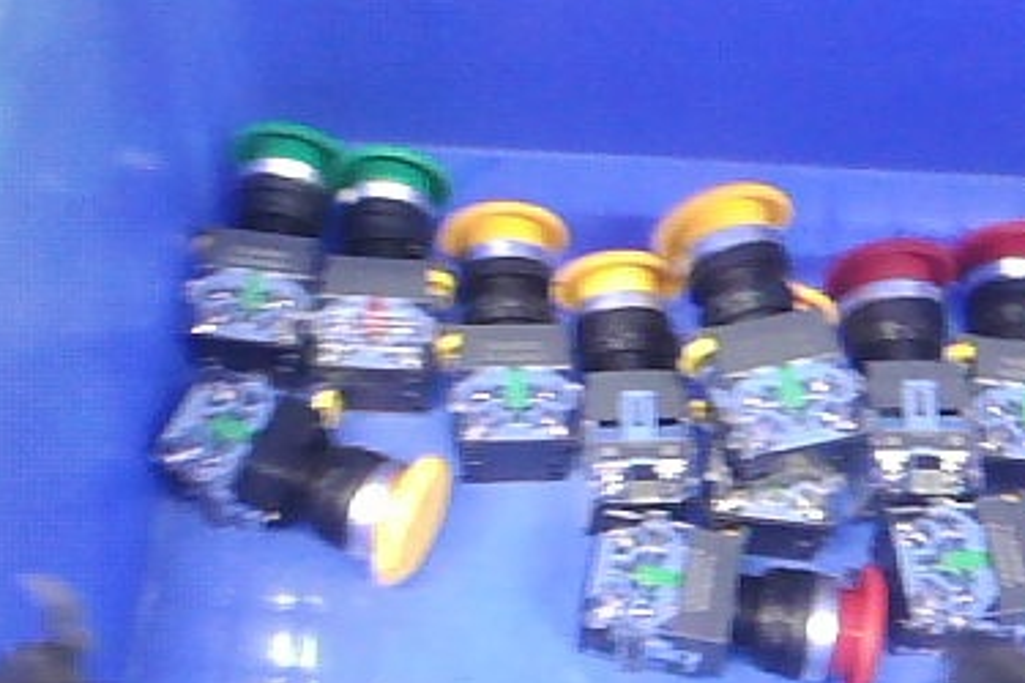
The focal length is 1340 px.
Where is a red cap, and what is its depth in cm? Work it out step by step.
Position in the image: (895, 258)
Edges: (827, 273), (951, 257)
Span in pixels = sqrt((951 - 827)^2 + (273 - 257)^2) = 125 px
Real span ≈ 3.5 cm
Depth = focal length * real span / span in pixels = 1340 * 3.5 / 125 = 37.5 cm
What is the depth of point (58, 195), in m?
0.303
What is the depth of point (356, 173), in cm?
41.1
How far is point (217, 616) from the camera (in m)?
0.373
